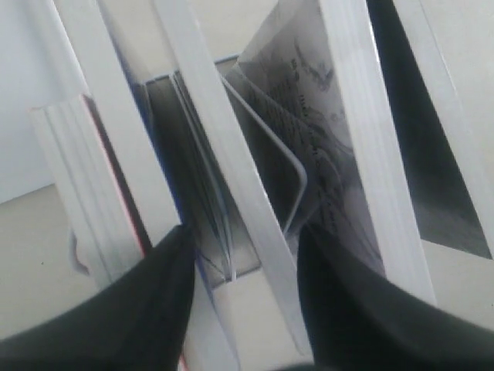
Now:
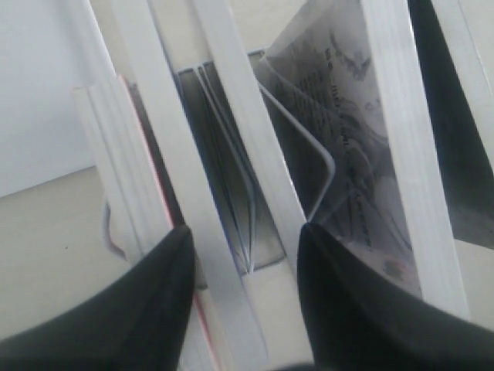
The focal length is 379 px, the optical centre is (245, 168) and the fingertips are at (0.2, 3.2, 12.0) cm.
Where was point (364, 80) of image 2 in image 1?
[329, 91]
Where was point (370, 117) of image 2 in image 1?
[335, 127]
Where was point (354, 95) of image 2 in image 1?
[320, 105]
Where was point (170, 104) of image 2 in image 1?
[129, 115]
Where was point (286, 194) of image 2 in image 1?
[259, 202]
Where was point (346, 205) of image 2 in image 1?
[319, 213]
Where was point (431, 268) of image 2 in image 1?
[401, 277]
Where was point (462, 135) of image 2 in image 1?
[431, 140]
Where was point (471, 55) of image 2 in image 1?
[436, 60]
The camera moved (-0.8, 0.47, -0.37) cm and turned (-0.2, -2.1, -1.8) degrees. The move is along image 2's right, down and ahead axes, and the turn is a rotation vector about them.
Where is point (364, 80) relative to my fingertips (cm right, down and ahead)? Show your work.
Match in image 1: (329, 91)
Lens distortion: small
Corrected for the turn = (329, 91) rotated by (0.2, 2.1, 1.8) degrees = (346, 92)
Parallax in x = 346 - 364 = -18 px
Pixels from centre = 346 - 245 = 101 px
Depth = (focal length * move right - pixels from centre * move ahead) / parallax = (379 * (-0.8) - 101 * (-0.37)) / (-18) = (-303.2 - (-37.37)) / (-18) = -265.83 / (-18) = 14.8 cm
Right of the camera = (x - centre x) * depth / focal length = (364 - 245) * 14.8 / 379 = 4.6 cm
Down from the camera = (y - centre y) * depth / focal length = (80 - 168) * 14.8 / 379 = -3.4 cm
Offset = (right, down, depth) - fingertips = (4.6, -3.4, 14.8) - (0.2, 3.2, 12.0) = (4.4, -6.6, 2.8) cm
If I closed now, would that point be between the fingertips? no
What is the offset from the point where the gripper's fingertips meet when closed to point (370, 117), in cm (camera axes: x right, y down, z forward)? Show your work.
Match in image 1: (335, 127)
Lens distortion: small
Corrected for the turn = (335, 127) rotated by (0.2, 2.1, 1.8) degrees = (351, 128)
Parallax in x = 351 - 370 = -19 px
Pixels from centre = 351 - 245 = 106 px
Depth = (focal length * move right - pixels from centre * move ahead) / parallax = (379 * (-0.8) - 106 * (-0.37)) / (-19) = (-303.2 - (-39.22)) / (-19) = -263.98 / (-19) = 13.9 cm
Right of the camera = (x - centre x) * depth / focal length = (370 - 245) * 13.9 / 379 = 4.6 cm
Down from the camera = (y - centre y) * depth / focal length = (117 - 168) * 13.9 / 379 = -1.9 cm
Offset = (right, down, depth) - fingertips = (4.6, -1.9, 13.9) - (0.2, 3.2, 12.0) = (4.4, -5.1, 1.9) cm
If I closed now, would that point be between the fingertips? no
